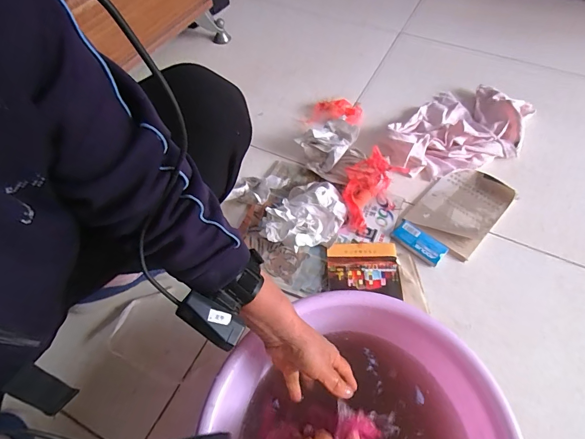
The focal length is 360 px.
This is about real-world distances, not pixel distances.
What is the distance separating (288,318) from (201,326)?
96 mm

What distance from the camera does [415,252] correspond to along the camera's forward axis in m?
0.674

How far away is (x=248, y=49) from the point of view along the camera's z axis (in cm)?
120.3

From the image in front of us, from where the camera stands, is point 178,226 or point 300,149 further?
point 300,149

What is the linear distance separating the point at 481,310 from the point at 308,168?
43.2 centimetres

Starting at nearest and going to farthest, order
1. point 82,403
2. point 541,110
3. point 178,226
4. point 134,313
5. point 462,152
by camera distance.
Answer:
point 178,226
point 82,403
point 134,313
point 462,152
point 541,110

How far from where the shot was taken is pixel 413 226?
0.698 metres

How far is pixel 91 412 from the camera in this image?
0.545 meters

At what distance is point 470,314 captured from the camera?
620mm

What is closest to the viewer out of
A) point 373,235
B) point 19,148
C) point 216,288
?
point 19,148

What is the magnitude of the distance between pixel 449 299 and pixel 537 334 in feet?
0.480

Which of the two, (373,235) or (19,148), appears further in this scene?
(373,235)

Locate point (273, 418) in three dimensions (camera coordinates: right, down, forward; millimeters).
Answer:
(-26, 267, 493)

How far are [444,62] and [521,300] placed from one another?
69.6cm

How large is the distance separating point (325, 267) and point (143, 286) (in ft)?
1.083

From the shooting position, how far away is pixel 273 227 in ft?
2.176

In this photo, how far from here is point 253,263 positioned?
415mm

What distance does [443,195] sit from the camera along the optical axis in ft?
2.422

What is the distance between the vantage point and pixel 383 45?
1.072 metres

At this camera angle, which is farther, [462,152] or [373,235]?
[462,152]

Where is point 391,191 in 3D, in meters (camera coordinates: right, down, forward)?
(0.208, -0.059, 0.761)

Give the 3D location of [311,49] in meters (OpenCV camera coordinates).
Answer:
(0.061, -0.537, 1.144)

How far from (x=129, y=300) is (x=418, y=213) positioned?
0.564 metres
